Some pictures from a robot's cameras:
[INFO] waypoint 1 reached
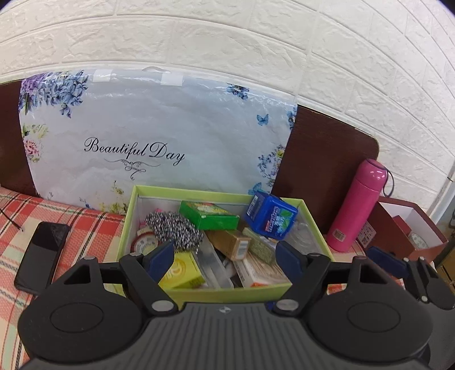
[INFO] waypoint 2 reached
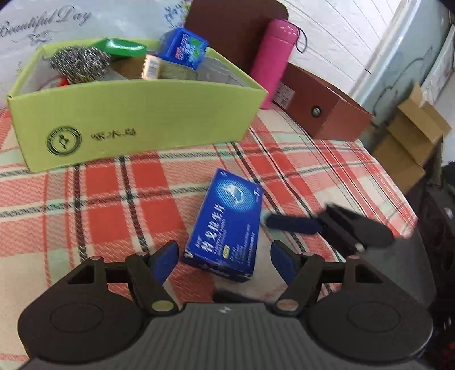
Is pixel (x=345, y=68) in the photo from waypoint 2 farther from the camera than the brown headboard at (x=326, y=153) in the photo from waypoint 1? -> Yes
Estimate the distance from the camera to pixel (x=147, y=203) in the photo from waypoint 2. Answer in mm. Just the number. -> 184
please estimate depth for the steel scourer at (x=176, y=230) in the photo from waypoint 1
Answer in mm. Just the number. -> 244
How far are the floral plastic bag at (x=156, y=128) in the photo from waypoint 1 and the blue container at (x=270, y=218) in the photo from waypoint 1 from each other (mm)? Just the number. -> 206
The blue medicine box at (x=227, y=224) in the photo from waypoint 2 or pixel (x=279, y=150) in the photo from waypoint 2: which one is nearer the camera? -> blue medicine box at (x=227, y=224) in the photo from waypoint 2
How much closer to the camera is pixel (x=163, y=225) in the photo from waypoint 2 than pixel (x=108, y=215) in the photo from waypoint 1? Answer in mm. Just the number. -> 179
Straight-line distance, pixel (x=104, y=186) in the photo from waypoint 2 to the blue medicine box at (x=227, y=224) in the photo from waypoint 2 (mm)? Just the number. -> 120
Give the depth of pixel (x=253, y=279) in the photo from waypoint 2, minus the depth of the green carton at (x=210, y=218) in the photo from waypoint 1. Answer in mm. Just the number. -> -86
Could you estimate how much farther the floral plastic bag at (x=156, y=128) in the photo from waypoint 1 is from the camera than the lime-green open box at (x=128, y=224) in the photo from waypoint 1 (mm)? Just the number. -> 45
